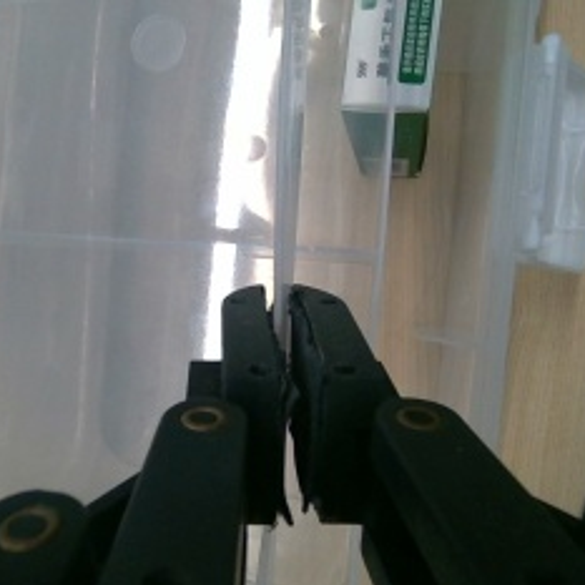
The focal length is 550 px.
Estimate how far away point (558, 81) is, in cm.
15.6
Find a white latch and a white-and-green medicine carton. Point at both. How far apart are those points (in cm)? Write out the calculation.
White latch: pixel (563, 182), depth ≈ 18.8 cm
White-and-green medicine carton: pixel (392, 38), depth ≈ 17.0 cm
Gap across the image ≈ 7.7 cm
Depth gap = 18.8 − 17.0 = 1.8 cm
Total distance = √(gap across the image² + depth gap²) = √(7.7² + 1.8²) = 7.9 cm
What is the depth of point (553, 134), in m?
0.165
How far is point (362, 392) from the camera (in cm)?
8.0
